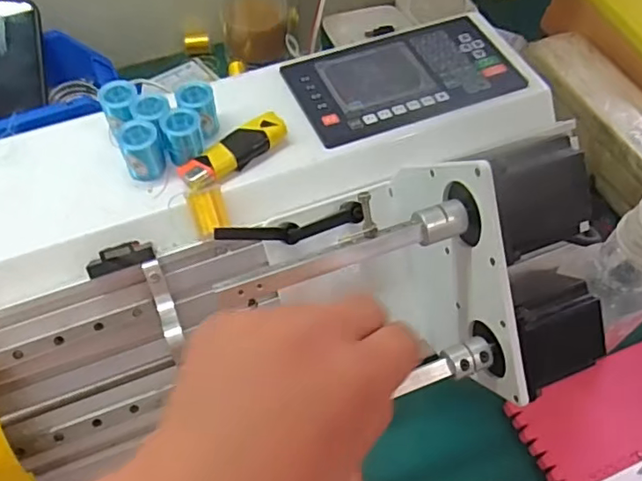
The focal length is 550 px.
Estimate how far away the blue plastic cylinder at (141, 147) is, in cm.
36.7
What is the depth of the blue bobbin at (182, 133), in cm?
37.1
